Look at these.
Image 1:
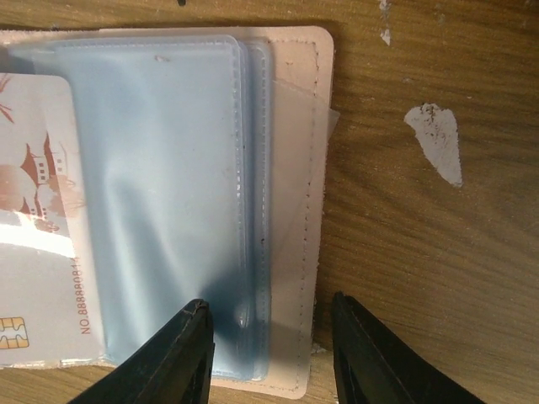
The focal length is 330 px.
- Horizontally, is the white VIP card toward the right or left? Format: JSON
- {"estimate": "left"}
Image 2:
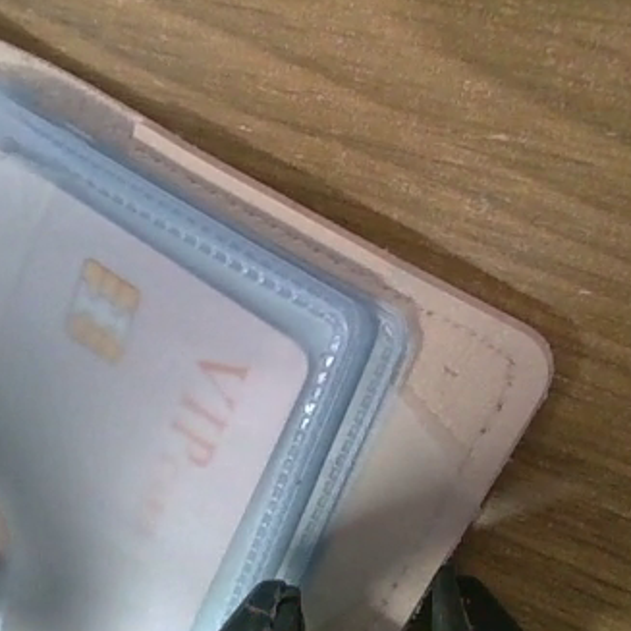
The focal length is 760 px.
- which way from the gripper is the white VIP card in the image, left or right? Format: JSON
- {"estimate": "left"}
